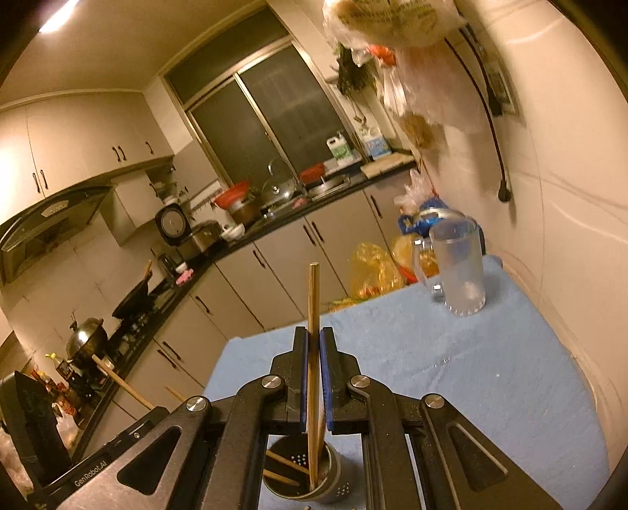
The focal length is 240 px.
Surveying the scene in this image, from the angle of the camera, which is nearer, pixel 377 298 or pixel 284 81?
pixel 377 298

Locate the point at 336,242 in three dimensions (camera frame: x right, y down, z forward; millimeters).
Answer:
(160, -172, 1427)

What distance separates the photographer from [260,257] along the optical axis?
1.540 meters

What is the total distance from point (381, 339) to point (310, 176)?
1590 millimetres

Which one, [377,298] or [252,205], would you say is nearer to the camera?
[377,298]

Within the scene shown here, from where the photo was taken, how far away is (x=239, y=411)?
67mm

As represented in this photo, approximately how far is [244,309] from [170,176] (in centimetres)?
138.3

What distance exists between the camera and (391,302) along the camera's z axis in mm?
475

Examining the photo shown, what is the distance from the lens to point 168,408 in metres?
0.860

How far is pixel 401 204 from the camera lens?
1.088 m

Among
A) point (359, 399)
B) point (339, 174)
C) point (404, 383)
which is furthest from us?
point (339, 174)

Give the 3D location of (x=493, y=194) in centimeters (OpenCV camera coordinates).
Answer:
(50.3, -20.8, 49.1)

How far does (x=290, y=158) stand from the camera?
179.7cm

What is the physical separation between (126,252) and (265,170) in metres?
1.300

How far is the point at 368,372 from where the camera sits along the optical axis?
14.31 inches

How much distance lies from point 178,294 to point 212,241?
504mm

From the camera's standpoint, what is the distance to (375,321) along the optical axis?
0.452m

